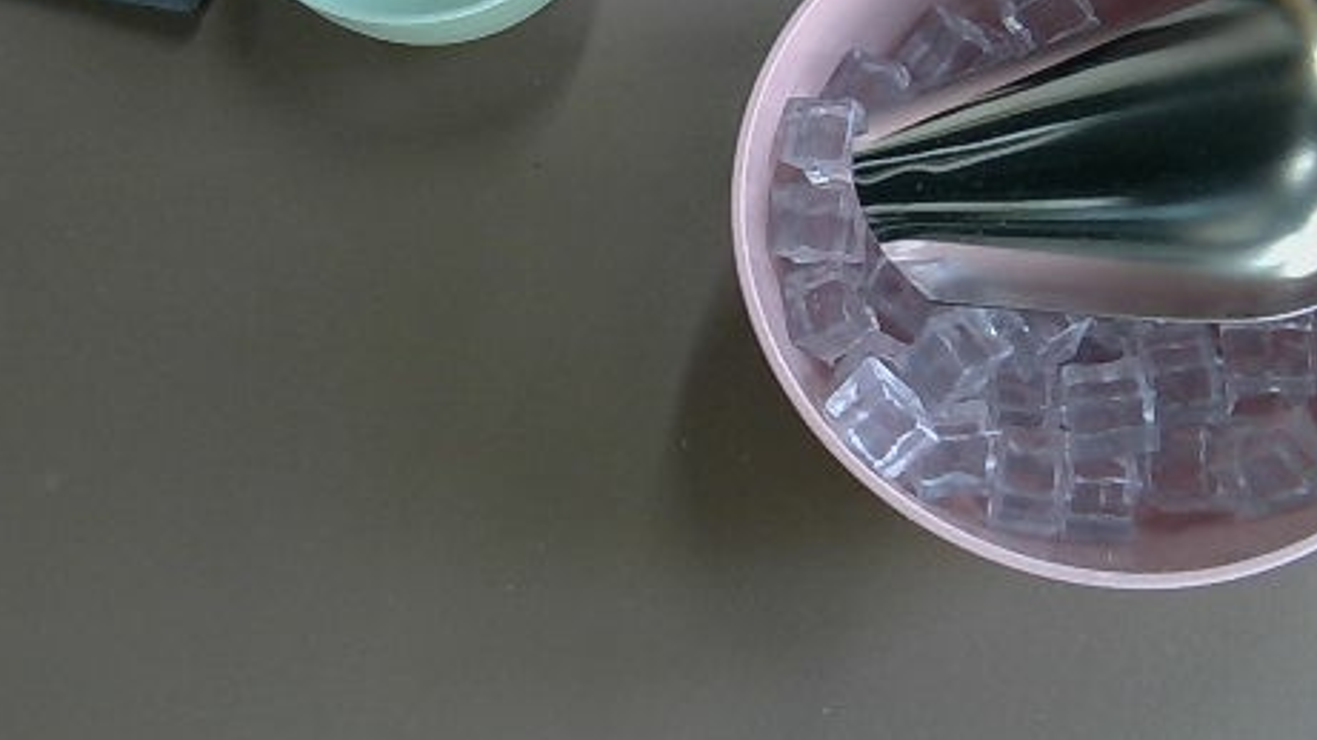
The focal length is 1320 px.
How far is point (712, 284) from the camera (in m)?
0.443
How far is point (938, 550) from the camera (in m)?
0.415
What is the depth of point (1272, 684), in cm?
39.9
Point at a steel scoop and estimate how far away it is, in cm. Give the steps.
Position in the image: (1227, 164)
Endpoints: (1199, 6), (1303, 309)
Size in pixels = sqrt((1303 - 1199)^2 + (309 - 6)^2) = 320 px
Real size ≈ 8.4 cm
Distance = focal length * real size / size in pixels = 1320 * 8.4 / 320 = 34.6 cm
